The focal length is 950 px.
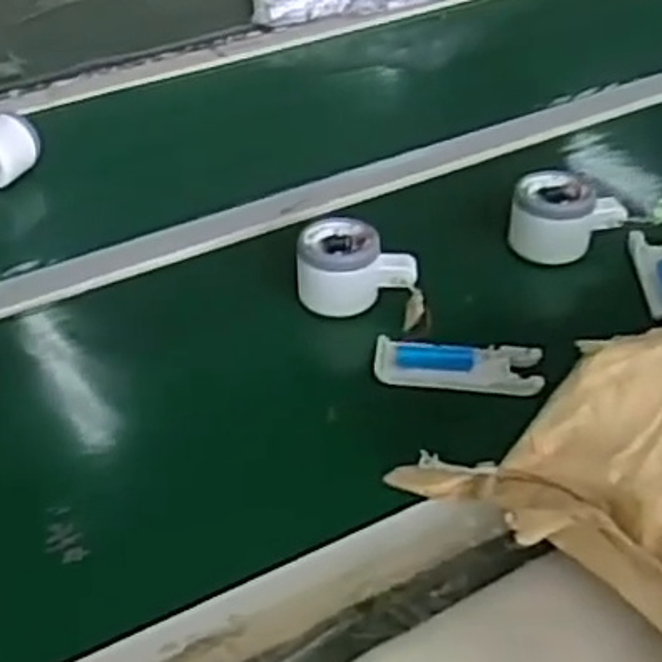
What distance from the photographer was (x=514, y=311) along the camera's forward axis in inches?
30.11

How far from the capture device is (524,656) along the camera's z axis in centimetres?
46.9

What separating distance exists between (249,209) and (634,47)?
0.790 metres

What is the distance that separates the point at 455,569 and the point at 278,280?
0.275 m

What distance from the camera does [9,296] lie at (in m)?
0.729

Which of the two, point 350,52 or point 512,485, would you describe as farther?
point 350,52

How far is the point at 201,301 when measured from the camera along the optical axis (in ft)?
2.411

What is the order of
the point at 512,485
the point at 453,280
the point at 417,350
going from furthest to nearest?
the point at 453,280
the point at 417,350
the point at 512,485

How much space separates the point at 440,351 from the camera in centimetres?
64.9

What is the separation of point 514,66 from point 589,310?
556mm

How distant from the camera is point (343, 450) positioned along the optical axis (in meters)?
0.716

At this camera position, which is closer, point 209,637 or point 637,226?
point 209,637

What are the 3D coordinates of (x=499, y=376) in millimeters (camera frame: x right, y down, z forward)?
(106, 29, 629)

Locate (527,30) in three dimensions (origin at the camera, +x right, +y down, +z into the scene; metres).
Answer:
(0.245, -0.380, 1.221)

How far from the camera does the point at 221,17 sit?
1249 mm

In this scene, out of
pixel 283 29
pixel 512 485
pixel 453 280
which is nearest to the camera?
pixel 512 485

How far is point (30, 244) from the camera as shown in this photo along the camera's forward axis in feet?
2.873

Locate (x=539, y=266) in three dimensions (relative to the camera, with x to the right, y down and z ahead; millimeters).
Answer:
(160, -51, 765)

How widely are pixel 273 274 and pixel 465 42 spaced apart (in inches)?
24.92

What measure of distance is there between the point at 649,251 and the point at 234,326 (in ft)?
1.041

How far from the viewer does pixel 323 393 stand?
71.2cm

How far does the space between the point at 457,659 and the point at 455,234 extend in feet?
1.147
